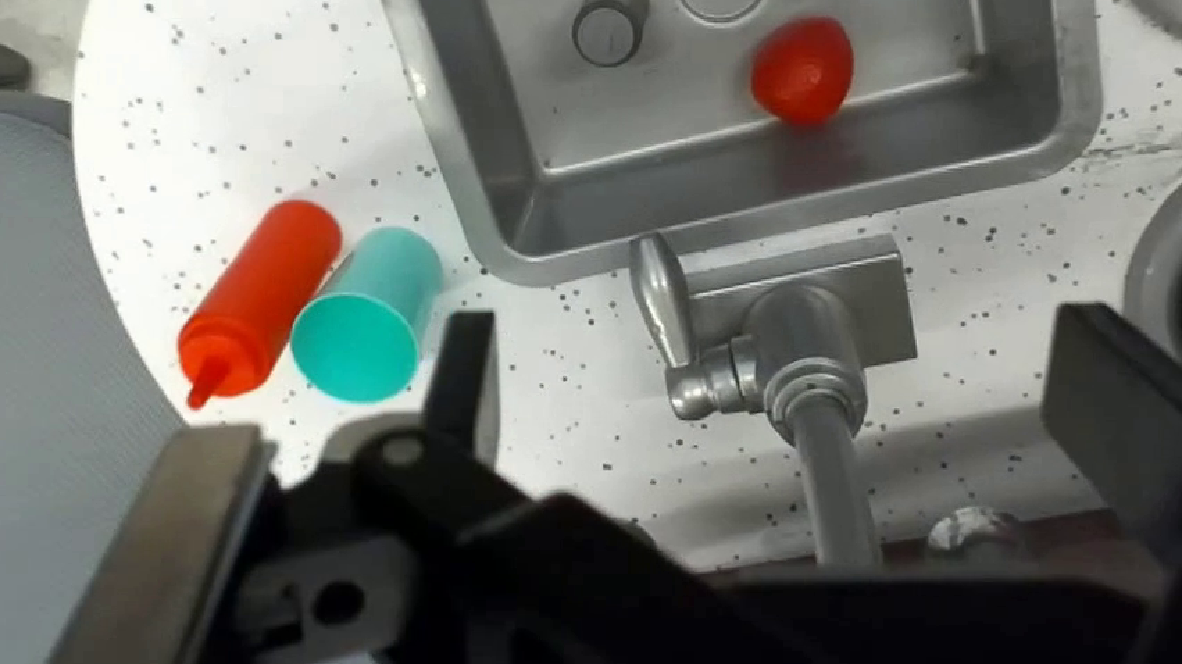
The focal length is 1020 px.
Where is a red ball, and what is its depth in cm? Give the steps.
Location: (803, 71)
Opposite edges: (802, 20), (802, 127)
Apparent span = 127 - 20 = 107 px
Real span: about 4.6 cm
Distance = focal length * real span / apparent span = 1020 * 4.6 / 107 = 43.9 cm
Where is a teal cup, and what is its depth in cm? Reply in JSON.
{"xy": [368, 313], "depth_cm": 37.4}
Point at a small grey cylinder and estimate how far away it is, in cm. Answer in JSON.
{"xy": [614, 18], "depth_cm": 40.6}
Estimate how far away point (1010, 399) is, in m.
0.44
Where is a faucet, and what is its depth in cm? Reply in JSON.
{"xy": [807, 341], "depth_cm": 37.5}
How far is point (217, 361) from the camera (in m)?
0.38
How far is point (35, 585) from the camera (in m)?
0.65
